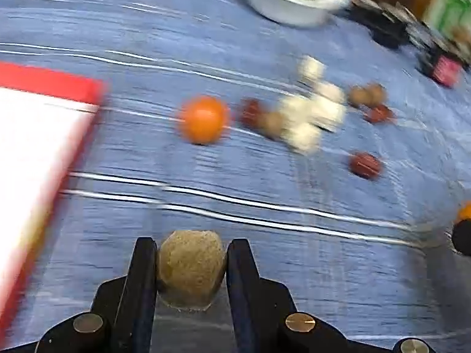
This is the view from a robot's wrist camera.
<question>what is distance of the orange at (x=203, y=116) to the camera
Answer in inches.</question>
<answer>The orange at (x=203, y=116) appears at a camera distance of 9.7 in.</answer>
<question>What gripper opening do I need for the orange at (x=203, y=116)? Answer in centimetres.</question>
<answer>The real width of the orange at (x=203, y=116) is roughly 3.3 cm.</answer>
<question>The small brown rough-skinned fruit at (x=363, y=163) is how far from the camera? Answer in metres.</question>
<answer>The distance between the lens and the small brown rough-skinned fruit at (x=363, y=163) is 0.256 m.</answer>
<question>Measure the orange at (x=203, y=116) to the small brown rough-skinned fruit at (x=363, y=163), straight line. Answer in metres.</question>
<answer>Measured in 3D, the distance from the orange at (x=203, y=116) to the small brown rough-skinned fruit at (x=363, y=163) is 0.124 m.</answer>
